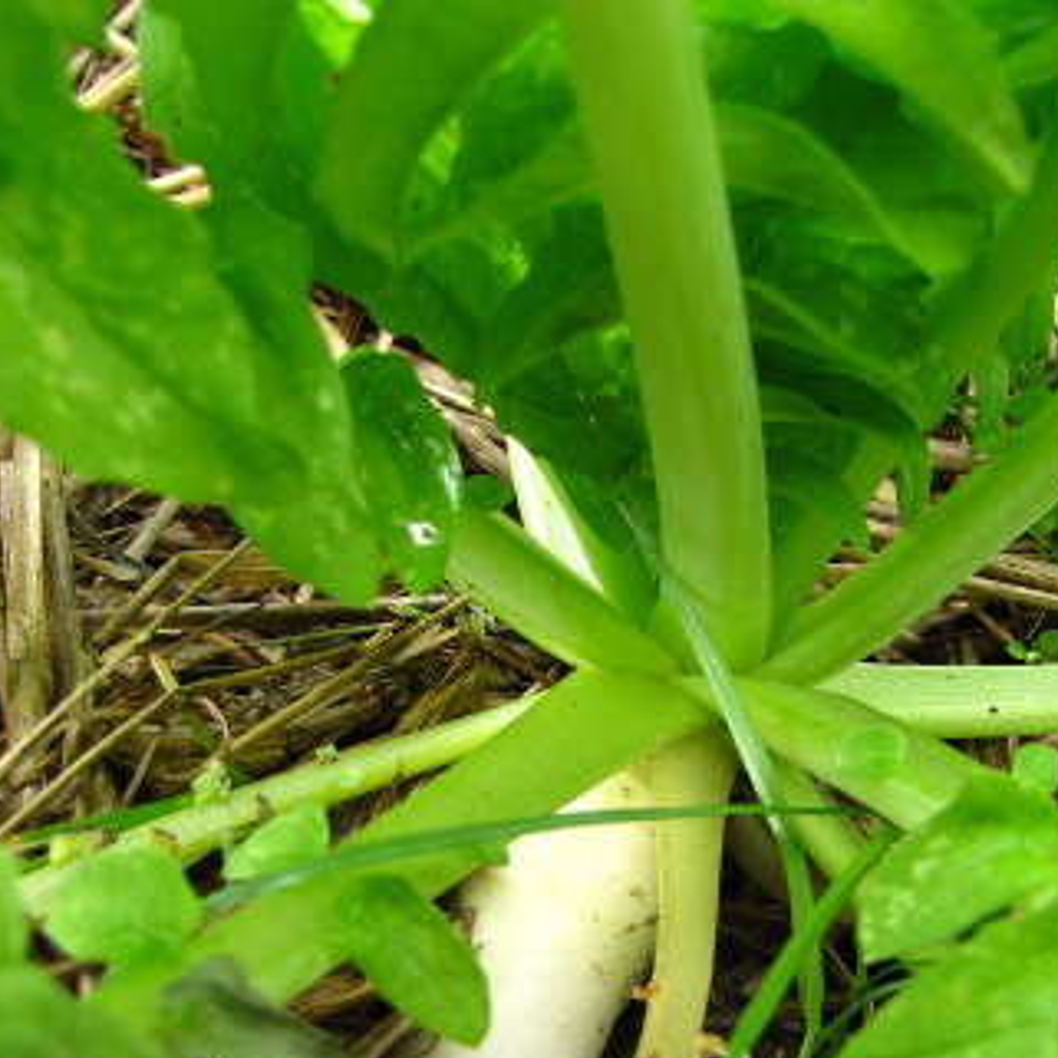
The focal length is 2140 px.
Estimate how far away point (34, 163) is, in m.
0.483
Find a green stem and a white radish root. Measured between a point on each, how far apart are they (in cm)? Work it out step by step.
Green stem: pixel (453, 799), depth ≈ 62.6 cm
White radish root: pixel (548, 977), depth ≈ 66.3 cm
Gap in the image plane ≈ 6.3 cm
Depth gap = 66.3 - 62.6 = 3.7 cm
Straight-line distance = sqrt(gap in the image plane^2 + depth gap^2) = sqrt(6.3^2 + 3.7^2) = 7.3 cm
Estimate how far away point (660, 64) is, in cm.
50.4
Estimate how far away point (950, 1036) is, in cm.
47.1
